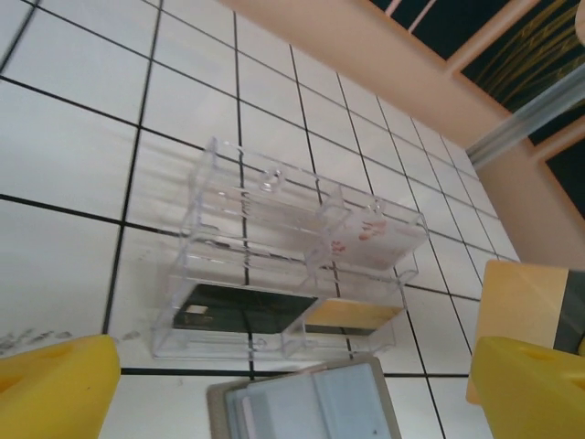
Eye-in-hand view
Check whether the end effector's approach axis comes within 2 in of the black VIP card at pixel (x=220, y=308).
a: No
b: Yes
a
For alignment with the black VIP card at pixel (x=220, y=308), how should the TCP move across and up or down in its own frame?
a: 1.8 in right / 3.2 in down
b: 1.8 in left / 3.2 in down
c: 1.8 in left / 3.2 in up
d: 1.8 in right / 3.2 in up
b
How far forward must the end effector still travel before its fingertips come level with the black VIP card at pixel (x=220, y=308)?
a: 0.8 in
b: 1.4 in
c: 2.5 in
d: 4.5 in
d
